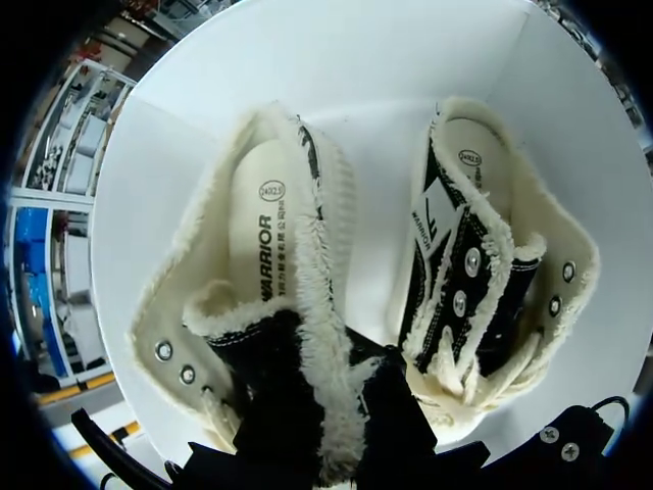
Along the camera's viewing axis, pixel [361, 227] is 16.6 centimetres out.
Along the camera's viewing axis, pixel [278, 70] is 11.4 centimetres out.
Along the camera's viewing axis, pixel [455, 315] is 8.0 centimetres out.
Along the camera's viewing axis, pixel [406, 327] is 12.6 centimetres out.
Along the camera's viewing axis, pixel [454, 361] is 7.7 centimetres out.
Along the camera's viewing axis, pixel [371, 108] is 16.3 centimetres out.
